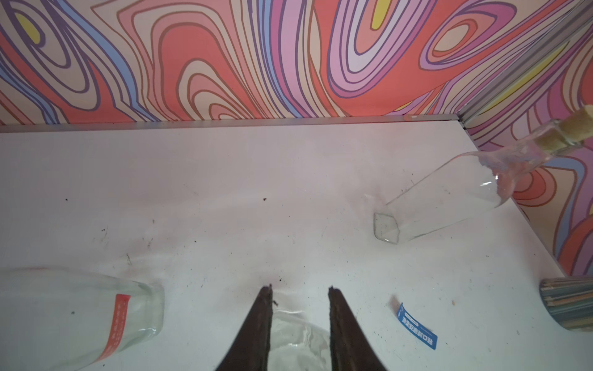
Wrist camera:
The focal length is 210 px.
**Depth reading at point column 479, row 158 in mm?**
225 millimetres.

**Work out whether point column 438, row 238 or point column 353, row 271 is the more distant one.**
Point column 438, row 238.

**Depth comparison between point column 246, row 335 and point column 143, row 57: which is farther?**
Point column 143, row 57.

